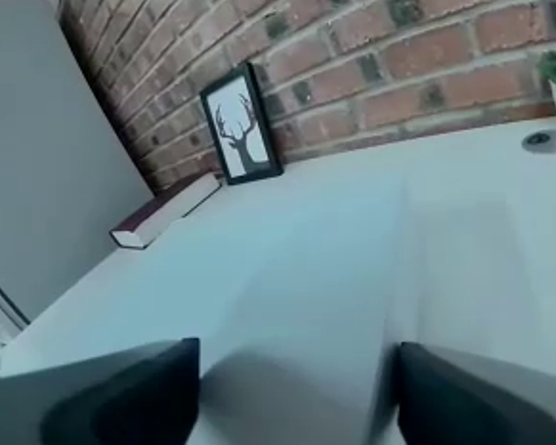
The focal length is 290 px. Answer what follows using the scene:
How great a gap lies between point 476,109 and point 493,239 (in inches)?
9.10

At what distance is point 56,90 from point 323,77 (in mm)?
736

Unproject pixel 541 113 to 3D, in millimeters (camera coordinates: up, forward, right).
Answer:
(129, 257, 320)

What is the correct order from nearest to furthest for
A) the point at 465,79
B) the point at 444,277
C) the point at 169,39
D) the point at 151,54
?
the point at 444,277, the point at 465,79, the point at 169,39, the point at 151,54

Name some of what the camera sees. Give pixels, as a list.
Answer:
- folder (312, 310)

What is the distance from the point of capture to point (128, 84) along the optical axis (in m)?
0.72

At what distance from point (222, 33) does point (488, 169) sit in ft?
1.54

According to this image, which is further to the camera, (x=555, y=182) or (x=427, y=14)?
(x=427, y=14)

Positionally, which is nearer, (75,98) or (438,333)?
(438,333)

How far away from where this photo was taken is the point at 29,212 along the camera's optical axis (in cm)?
60.8

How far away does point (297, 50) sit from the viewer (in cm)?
40.0

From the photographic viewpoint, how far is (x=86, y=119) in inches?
28.17

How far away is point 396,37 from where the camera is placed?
1.018ft

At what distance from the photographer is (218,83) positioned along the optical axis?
516 mm

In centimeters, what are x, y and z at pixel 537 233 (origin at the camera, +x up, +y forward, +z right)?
(-1.0, 15.4, 17.6)

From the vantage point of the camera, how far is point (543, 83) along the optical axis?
0.24m

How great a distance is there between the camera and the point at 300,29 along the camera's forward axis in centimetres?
37.5

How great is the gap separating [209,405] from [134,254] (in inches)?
19.67
